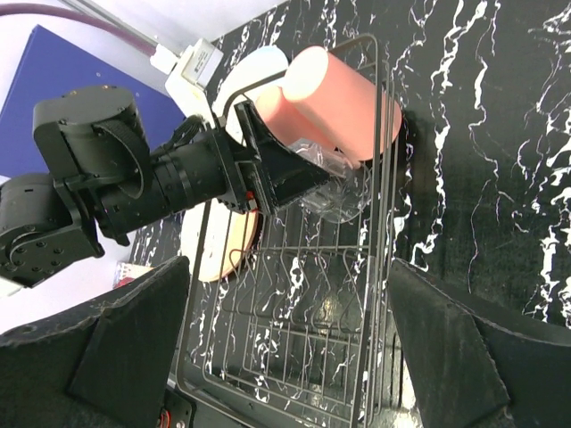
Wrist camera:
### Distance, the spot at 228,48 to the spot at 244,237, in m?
roughly 0.500 meters

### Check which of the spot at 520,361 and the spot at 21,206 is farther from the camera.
the spot at 21,206

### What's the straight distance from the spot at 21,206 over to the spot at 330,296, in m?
roughly 0.332 meters

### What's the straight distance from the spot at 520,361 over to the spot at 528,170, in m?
roughly 0.337 meters

